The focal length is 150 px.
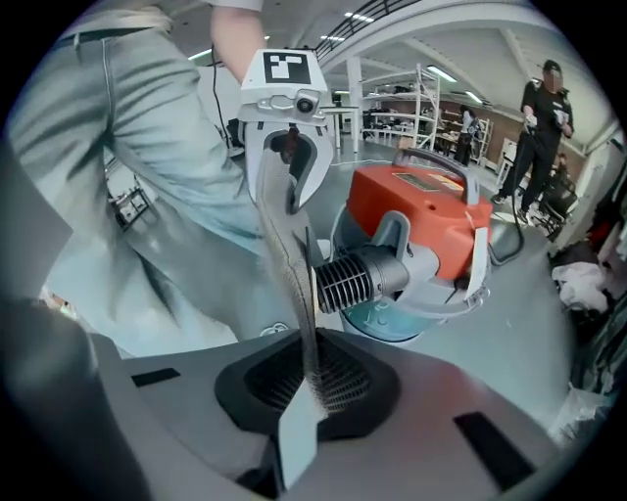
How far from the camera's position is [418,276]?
0.435 feet

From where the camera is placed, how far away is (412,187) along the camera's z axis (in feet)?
0.473

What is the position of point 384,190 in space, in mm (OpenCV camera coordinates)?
(78, -70, 146)

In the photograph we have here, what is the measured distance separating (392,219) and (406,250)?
1.28 inches

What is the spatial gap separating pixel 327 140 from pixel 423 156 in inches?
5.74

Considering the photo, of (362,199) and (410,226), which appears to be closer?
(410,226)

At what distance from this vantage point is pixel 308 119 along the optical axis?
0.435ft

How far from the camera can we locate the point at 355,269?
0.132 meters

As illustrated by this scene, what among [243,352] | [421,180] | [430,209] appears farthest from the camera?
[421,180]

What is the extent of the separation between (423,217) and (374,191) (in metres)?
0.066

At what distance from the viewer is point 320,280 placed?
0.430 feet

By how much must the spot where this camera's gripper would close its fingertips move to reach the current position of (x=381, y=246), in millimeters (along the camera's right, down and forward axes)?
(76, -61, 36)

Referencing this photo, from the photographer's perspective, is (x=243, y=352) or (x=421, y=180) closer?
(x=243, y=352)

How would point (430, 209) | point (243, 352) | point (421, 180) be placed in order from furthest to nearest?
1. point (421, 180)
2. point (430, 209)
3. point (243, 352)

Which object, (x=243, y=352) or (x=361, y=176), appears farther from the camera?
(x=361, y=176)

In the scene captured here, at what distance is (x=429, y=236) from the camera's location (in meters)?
0.122

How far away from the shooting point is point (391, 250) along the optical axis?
137 millimetres

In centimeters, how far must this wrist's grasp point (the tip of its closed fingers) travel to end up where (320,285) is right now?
3.6

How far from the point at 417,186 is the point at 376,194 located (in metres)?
0.054

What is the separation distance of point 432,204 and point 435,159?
100 millimetres

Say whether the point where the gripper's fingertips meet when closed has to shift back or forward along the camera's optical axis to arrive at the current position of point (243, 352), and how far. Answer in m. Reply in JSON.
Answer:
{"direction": "back", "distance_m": 0.037}

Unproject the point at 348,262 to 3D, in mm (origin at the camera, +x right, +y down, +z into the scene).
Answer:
(33, 8, 138)

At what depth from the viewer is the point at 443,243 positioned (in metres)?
0.119

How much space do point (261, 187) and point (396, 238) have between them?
0.449ft

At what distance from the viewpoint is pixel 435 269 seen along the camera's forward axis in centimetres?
13.3

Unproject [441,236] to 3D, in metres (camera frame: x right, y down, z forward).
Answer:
(0.124, -0.017, 0.117)
